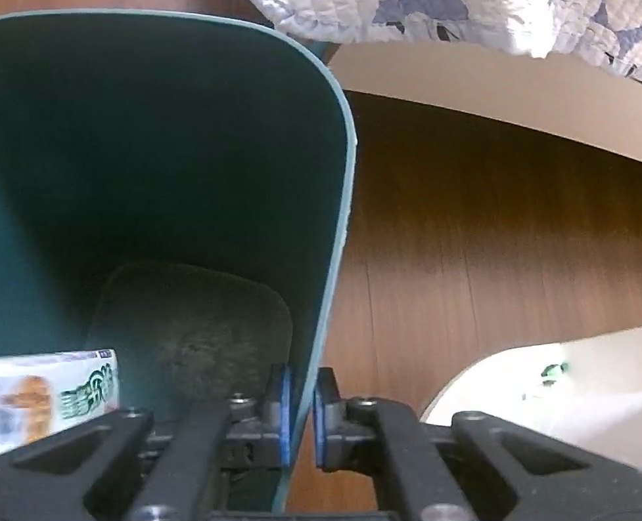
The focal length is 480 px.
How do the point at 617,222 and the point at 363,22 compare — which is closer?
the point at 363,22

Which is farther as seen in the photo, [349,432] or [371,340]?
[371,340]

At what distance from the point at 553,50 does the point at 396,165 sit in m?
0.329

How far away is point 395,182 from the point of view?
0.602 meters

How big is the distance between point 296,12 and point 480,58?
0.497 feet

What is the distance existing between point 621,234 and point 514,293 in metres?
0.317

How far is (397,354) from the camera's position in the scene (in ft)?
1.764

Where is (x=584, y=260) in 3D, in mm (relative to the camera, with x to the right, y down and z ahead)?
(416, -1, 694)

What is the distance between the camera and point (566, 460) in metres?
0.071

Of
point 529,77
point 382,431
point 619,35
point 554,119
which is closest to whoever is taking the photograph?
point 382,431

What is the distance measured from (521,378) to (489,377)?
0.047m

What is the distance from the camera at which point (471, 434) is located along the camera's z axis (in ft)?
0.273

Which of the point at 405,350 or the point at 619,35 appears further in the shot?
the point at 405,350

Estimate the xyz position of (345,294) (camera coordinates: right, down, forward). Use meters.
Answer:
(0.027, 0.038, 0.537)

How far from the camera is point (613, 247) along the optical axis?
73.3cm

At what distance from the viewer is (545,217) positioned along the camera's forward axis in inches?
26.99

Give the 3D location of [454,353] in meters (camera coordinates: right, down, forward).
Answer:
(0.160, 0.110, 0.564)

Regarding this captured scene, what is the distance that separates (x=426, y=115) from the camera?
65.3 centimetres

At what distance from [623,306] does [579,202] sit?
190mm

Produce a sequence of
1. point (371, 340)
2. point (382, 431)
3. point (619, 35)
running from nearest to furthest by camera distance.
1. point (382, 431)
2. point (619, 35)
3. point (371, 340)

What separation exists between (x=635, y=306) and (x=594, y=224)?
163 millimetres

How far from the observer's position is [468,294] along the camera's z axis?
23.43 inches

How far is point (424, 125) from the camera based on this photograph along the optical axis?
646 millimetres
